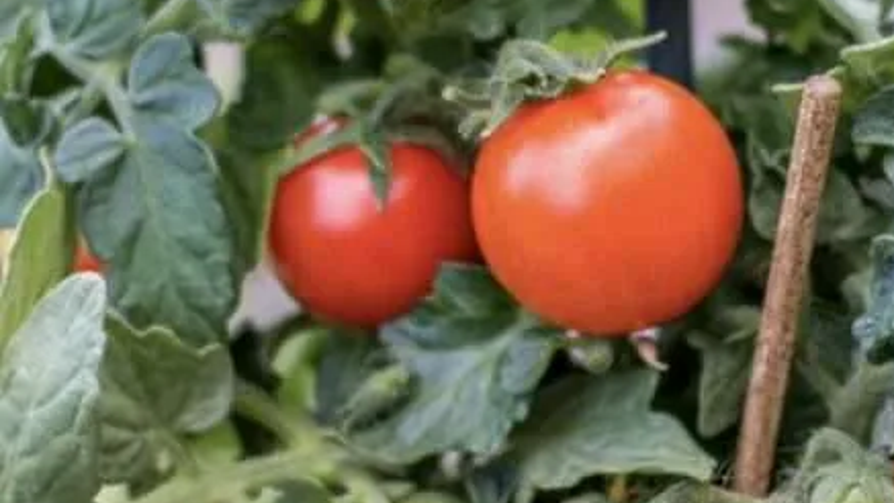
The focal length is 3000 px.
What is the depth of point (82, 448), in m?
0.44
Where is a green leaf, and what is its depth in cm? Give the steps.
Location: (166, 201)
Edge pixels: (158, 37), (170, 328)
Size in the image = √((170 - 158)² + (328 - 37)²) = 291 px
Real size ≈ 4.5 cm
Depth = focal length × real size / size in the image = 3000 × 4.5 / 291 = 46.4 cm
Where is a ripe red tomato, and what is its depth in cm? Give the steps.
Location: (610, 205)
Edge pixels: (479, 240), (737, 168)
Size in the image = √((737 - 479)² + (240 - 168)²) = 268 px
Real size ≈ 3.9 cm
Depth = focal length × real size / size in the image = 3000 × 3.9 / 268 = 43.7 cm
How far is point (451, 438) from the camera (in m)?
0.47
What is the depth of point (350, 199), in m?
0.48
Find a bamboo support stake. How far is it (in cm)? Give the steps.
Location: (786, 285)
Edge pixels: (749, 493), (827, 76)
Size in the image = √((827 - 749)² + (493 - 76)²) = 424 px
Real size ≈ 6.3 cm
Depth = focal length × real size / size in the image = 3000 × 6.3 / 424 = 44.6 cm
